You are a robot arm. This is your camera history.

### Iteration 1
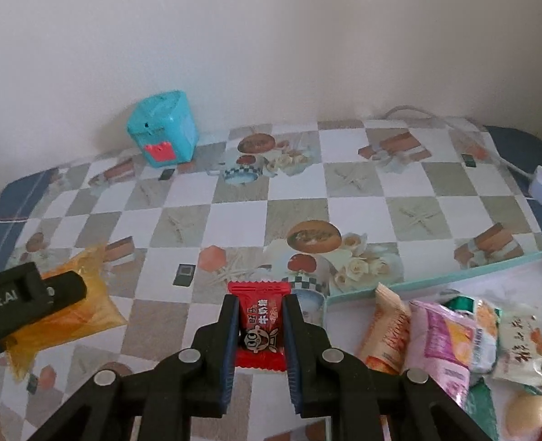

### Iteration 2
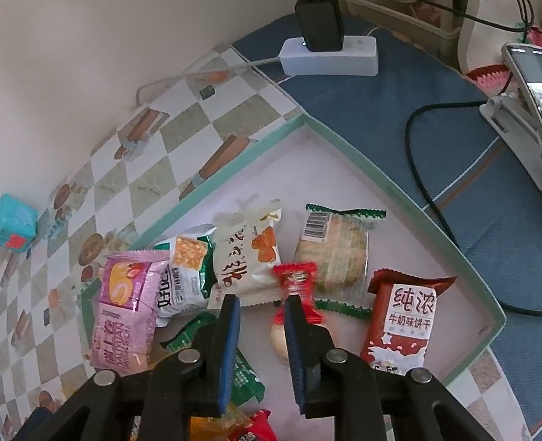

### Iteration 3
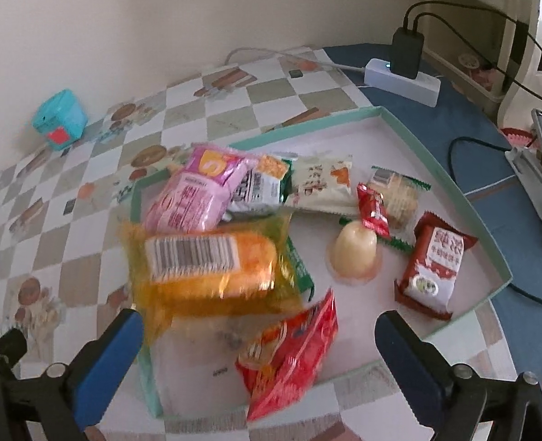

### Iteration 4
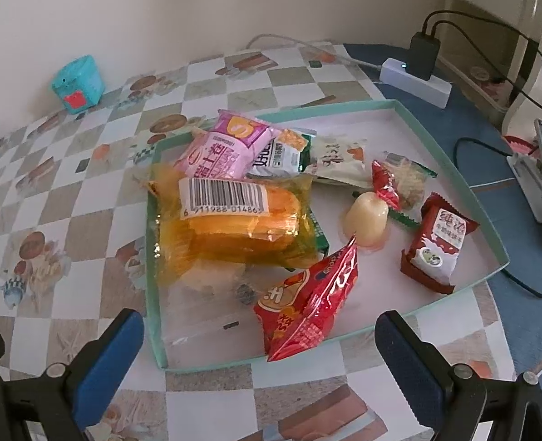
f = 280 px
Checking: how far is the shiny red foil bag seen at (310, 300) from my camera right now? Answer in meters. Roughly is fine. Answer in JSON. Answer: {"value_m": 0.13}
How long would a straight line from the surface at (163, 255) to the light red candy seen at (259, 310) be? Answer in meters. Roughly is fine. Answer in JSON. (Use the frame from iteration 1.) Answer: {"value_m": 0.21}
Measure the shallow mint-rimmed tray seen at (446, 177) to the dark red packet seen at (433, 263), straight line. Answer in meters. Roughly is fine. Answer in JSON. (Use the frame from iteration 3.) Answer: {"value_m": 0.09}
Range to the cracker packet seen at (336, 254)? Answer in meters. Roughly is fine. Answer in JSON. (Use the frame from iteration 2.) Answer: {"value_m": 0.18}
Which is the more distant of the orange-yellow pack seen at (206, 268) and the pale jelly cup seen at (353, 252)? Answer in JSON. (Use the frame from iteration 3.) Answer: {"value": "pale jelly cup"}
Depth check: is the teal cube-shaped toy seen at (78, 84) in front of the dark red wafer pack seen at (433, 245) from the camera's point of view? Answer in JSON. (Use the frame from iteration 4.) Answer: {"value": false}
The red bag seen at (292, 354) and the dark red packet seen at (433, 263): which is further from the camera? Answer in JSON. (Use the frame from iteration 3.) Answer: {"value": "dark red packet"}
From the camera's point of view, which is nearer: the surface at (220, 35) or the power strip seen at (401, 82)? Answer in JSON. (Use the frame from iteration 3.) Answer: {"value": "power strip seen at (401, 82)"}
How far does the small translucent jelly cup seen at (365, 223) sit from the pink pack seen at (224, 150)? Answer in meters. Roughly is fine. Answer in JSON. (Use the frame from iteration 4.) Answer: {"value_m": 0.12}
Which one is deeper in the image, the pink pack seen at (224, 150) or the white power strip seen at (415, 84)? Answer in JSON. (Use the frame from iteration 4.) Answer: {"value": "white power strip"}
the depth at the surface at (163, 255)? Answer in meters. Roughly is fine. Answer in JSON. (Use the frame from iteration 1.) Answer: {"value_m": 0.28}
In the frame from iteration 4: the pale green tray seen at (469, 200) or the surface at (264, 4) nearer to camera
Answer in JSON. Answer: {"value": "pale green tray seen at (469, 200)"}
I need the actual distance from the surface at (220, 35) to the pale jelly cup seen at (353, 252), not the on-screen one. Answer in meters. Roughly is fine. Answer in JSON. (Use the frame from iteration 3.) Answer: {"value_m": 0.43}
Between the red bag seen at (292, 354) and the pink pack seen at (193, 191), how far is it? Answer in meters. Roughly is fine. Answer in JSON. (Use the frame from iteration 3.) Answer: {"value_m": 0.13}
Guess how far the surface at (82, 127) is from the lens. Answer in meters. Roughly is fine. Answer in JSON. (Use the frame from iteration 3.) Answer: {"value_m": 0.42}
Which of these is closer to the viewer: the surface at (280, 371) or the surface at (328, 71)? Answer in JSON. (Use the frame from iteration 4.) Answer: {"value": "surface at (280, 371)"}
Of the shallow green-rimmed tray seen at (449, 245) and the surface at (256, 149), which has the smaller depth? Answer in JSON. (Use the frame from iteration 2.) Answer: {"value": "shallow green-rimmed tray seen at (449, 245)"}
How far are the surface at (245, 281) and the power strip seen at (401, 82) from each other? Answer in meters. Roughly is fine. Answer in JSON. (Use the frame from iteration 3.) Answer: {"value_m": 0.36}
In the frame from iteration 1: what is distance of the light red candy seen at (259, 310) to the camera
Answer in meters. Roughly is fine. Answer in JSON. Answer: {"value_m": 0.11}
